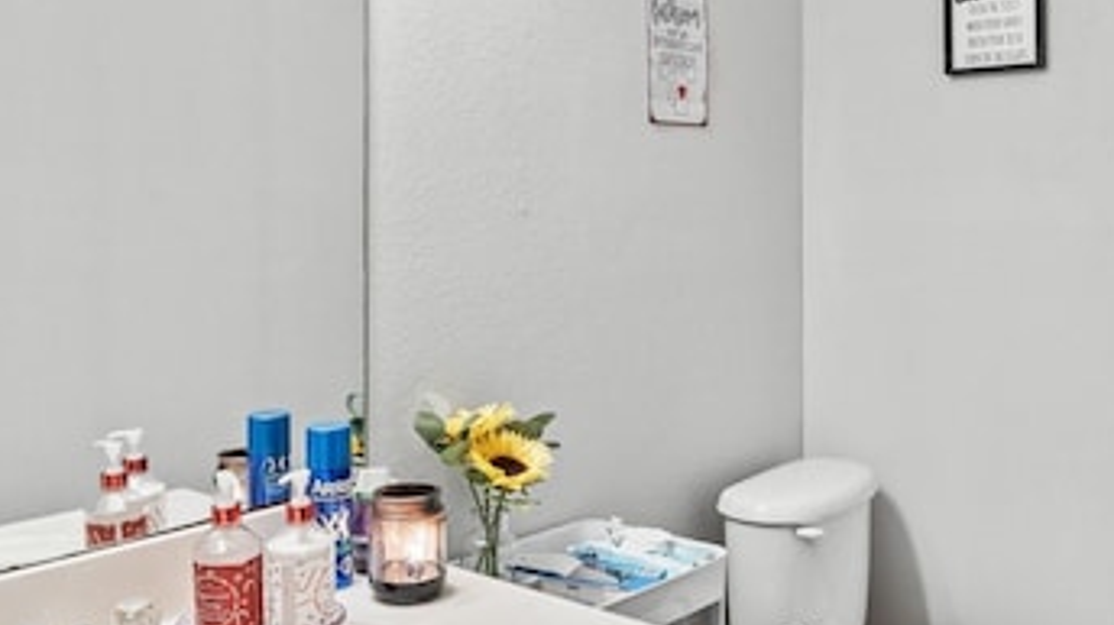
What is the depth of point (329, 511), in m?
1.508
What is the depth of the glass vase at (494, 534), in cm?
175.3
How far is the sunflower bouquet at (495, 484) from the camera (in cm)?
172.8
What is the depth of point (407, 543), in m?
1.487
